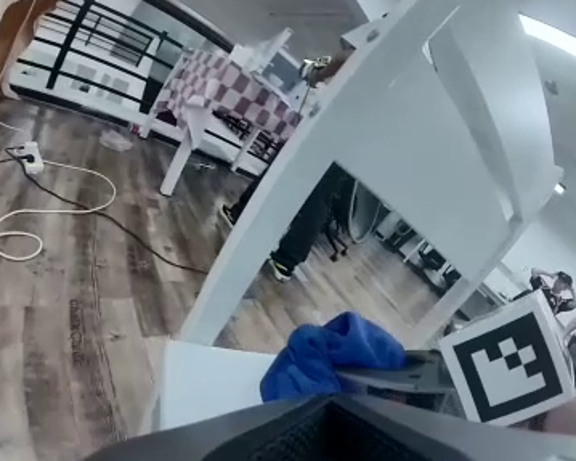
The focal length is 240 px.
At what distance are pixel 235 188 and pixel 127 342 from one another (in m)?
1.651

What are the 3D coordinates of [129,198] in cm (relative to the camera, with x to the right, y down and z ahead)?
(-74.8, -16.9, 108.3)

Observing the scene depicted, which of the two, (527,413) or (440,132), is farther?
(440,132)

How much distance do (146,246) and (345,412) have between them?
999 millimetres

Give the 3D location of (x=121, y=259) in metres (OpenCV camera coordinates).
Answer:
(-0.577, 0.080, 0.770)

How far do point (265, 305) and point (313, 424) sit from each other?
3.203 ft

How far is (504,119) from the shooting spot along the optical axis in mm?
172

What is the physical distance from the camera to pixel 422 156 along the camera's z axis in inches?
6.77

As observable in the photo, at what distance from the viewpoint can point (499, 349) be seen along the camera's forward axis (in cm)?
9.0

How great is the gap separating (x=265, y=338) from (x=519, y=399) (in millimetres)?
862

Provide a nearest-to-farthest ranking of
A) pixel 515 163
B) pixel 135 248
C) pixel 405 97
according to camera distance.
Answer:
pixel 405 97
pixel 515 163
pixel 135 248

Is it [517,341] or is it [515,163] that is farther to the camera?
[515,163]

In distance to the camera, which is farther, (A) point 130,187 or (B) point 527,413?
(A) point 130,187

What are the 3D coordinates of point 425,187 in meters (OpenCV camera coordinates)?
(0.116, -0.041, 0.187)

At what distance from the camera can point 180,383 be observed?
159mm

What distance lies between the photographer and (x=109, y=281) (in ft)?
2.195

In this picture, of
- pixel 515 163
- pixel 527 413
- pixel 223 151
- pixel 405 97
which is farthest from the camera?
pixel 223 151

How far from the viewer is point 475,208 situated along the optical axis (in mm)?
219

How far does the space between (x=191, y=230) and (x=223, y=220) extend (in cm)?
30.6

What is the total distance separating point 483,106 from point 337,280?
5.473 feet

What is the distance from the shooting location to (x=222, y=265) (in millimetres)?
174

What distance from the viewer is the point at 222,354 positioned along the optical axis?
0.203 meters

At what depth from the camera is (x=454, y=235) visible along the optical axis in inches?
9.05
